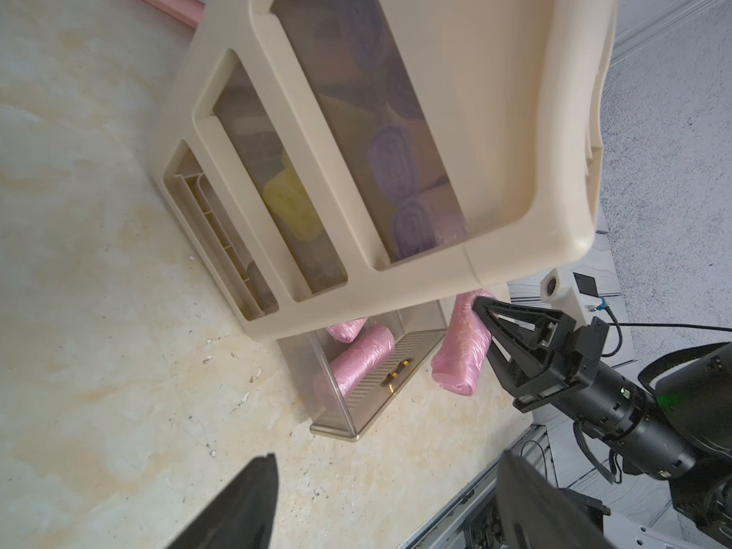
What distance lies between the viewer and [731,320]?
1.664ft

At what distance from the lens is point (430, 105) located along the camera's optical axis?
0.112m

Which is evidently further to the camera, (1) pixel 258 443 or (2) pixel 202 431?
(1) pixel 258 443

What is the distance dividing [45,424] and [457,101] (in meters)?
0.262

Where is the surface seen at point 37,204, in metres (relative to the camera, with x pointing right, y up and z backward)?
(-0.201, 0.039, -0.200)

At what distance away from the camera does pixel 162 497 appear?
0.668 ft

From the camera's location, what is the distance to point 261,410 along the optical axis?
0.262 meters

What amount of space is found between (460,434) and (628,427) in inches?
10.13

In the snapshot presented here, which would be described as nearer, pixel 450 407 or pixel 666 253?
pixel 450 407

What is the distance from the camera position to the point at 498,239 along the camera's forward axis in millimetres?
110

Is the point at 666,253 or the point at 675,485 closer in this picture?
the point at 675,485

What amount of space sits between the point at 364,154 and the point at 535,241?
87mm

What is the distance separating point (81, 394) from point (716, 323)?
34.17 inches

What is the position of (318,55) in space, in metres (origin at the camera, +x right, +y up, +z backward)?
(-0.020, 0.089, -0.140)

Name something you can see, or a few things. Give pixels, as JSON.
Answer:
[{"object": "yellow roll", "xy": [292, 208]}]

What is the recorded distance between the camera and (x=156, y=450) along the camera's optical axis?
0.207 meters

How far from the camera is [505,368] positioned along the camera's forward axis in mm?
282

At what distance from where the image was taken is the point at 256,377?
26.5 centimetres
